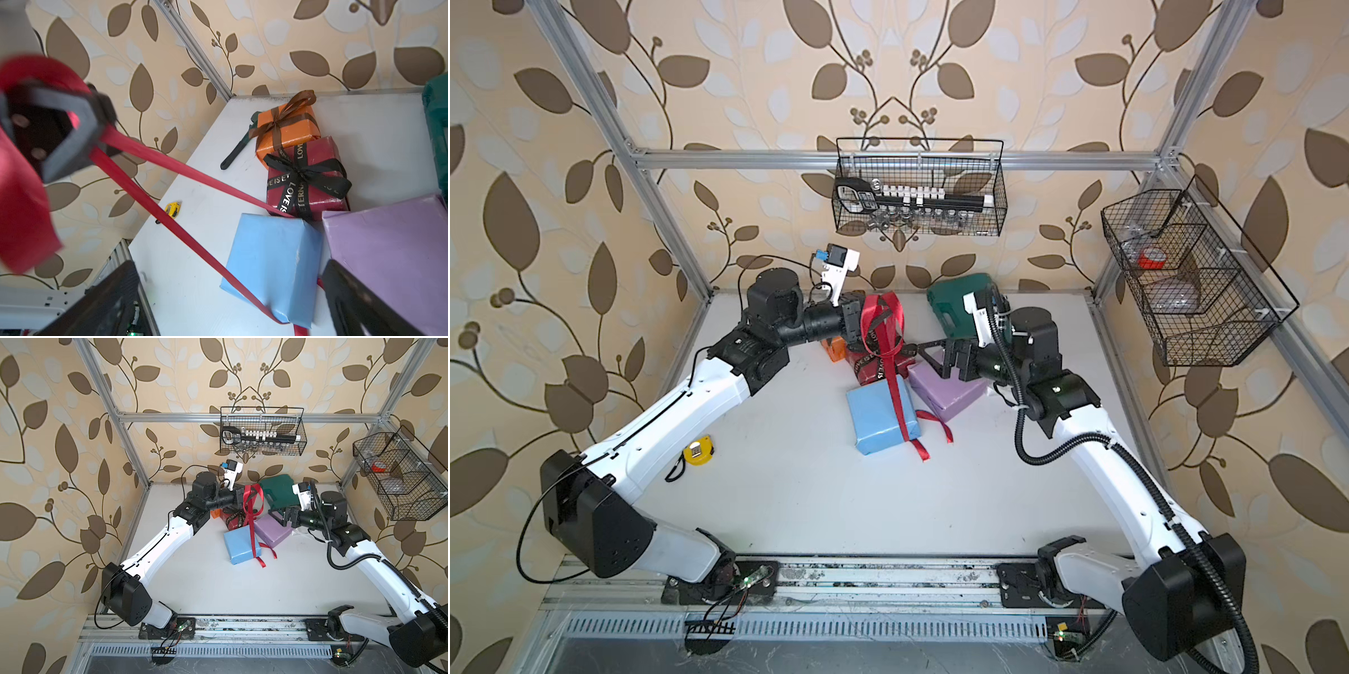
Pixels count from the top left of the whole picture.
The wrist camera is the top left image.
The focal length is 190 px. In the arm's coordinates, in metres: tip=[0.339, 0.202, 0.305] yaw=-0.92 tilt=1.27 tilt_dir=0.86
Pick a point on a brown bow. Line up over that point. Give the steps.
Brown bow: pixel (282, 116)
Going straight down, the gripper lands at: (341, 325)
Gap right in the picture ≈ 0.019 m, after correcting for the viewing angle (in raw pixels, the point is left of the landing spot)
Gap up in the picture ≈ 0.368 m
Picture right, in the arm's axes = (cos(yaw), sin(yaw)) = (cos(-0.92), sin(-0.92)) = (0.606, -0.796)
Picture up, in the arm's axes = (-sin(yaw), cos(yaw)) = (0.796, 0.606)
Move = gap right * picture right + gap up * picture up = 0.019 * (0.606, -0.796) + 0.368 * (0.796, 0.606) = (0.304, 0.208) m
New position = tip + move = (0.339, 0.202) + (0.304, 0.208) = (0.643, 0.410) m
Distance to move = sqrt(0.304^2 + 0.208^2) = 0.368 m
Lined up before moving (within 0.02 m)? 0.368 >= 0.02, so no
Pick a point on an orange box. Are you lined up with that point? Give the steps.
Orange box: pixel (294, 134)
Going straight down, the gripper lands at: (341, 325)
Gap right in the picture ≈ 0.030 m, after correcting for the viewing angle (in raw pixels, the point is left of the landing spot)
Gap up in the picture ≈ 0.305 m
Picture right, in the arm's axes = (cos(yaw), sin(yaw)) = (cos(-0.92), sin(-0.92)) = (0.606, -0.796)
Picture up, in the arm's axes = (-sin(yaw), cos(yaw)) = (0.796, 0.606)
Move = gap right * picture right + gap up * picture up = 0.030 * (0.606, -0.796) + 0.305 * (0.796, 0.606) = (0.261, 0.161) m
New position = tip + move = (0.339, 0.202) + (0.261, 0.161) = (0.600, 0.363) m
Distance to move = sqrt(0.261^2 + 0.161^2) = 0.307 m
Lined up (within 0.02 m)? 0.307 >= 0.02, so no
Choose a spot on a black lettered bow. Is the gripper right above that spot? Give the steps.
Black lettered bow: pixel (302, 174)
Going straight down, the gripper lands at: (341, 325)
Gap right in the picture ≈ 0.023 m, after correcting for the viewing angle (in raw pixels, the point is left of the landing spot)
Gap up in the picture ≈ 0.196 m
Picture right, in the arm's axes = (cos(yaw), sin(yaw)) = (cos(-0.92), sin(-0.92)) = (0.606, -0.796)
Picture up, in the arm's axes = (-sin(yaw), cos(yaw)) = (0.796, 0.606)
Move = gap right * picture right + gap up * picture up = 0.023 * (0.606, -0.796) + 0.196 * (0.796, 0.606) = (0.170, 0.100) m
New position = tip + move = (0.339, 0.202) + (0.170, 0.100) = (0.509, 0.302) m
Distance to move = sqrt(0.170^2 + 0.100^2) = 0.197 m
Lined up (within 0.02 m)? 0.197 >= 0.02, so no
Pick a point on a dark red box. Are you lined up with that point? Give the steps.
Dark red box: pixel (320, 154)
Going straight down, the gripper lands at: (341, 325)
Gap right in the picture ≈ 0.062 m, after correcting for the viewing angle (in raw pixels, the point is left of the landing spot)
Gap up in the picture ≈ 0.230 m
Picture right, in the arm's axes = (cos(yaw), sin(yaw)) = (cos(-0.92), sin(-0.92)) = (0.606, -0.796)
Picture up, in the arm's axes = (-sin(yaw), cos(yaw)) = (0.796, 0.606)
Move = gap right * picture right + gap up * picture up = 0.062 * (0.606, -0.796) + 0.230 * (0.796, 0.606) = (0.221, 0.090) m
New position = tip + move = (0.339, 0.202) + (0.221, 0.090) = (0.560, 0.292) m
Distance to move = sqrt(0.221^2 + 0.090^2) = 0.239 m
Lined up (within 0.02 m)? 0.239 >= 0.02, so no
